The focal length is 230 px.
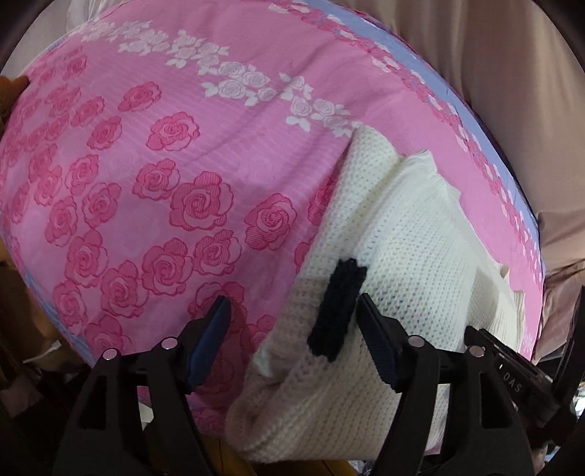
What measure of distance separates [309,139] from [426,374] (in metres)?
0.168

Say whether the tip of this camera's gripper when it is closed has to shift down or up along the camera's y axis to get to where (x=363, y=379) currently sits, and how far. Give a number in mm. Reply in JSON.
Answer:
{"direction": "down", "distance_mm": 40}

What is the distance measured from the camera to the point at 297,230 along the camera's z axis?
0.465ft

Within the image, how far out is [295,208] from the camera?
146 mm

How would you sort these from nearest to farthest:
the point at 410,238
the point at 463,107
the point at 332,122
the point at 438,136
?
the point at 410,238, the point at 332,122, the point at 438,136, the point at 463,107

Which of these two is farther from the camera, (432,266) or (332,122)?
(332,122)

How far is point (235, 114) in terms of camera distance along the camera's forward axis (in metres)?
0.150

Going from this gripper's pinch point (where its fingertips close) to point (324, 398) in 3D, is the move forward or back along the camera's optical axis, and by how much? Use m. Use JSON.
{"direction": "back", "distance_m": 0.040}

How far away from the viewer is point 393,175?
0.515 feet

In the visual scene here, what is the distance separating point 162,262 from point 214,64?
0.598ft

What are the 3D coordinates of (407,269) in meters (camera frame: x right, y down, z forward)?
(0.077, 0.020, 0.135)

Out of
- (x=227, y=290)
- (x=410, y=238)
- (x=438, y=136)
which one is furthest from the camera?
(x=438, y=136)

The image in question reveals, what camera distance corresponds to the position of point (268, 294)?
5.03 inches

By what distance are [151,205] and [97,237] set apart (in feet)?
0.137

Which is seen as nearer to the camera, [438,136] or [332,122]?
[332,122]

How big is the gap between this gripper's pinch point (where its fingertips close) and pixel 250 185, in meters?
0.074

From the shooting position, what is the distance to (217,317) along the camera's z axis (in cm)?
9.2

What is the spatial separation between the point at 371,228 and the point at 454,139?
0.336 m

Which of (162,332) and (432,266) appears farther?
(432,266)

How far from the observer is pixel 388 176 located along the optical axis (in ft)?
0.512

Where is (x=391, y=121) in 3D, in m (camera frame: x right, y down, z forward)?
(0.118, -0.139, 0.222)

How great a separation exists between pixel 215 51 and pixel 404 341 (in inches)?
10.85

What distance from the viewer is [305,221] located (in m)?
0.145

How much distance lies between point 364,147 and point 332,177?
0.037 m

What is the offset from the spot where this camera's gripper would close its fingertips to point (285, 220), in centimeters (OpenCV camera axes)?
(-0.3, -4.7, 1.1)

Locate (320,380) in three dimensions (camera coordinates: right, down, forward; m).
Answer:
(0.014, 0.068, 0.094)

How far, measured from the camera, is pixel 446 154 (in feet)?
0.862
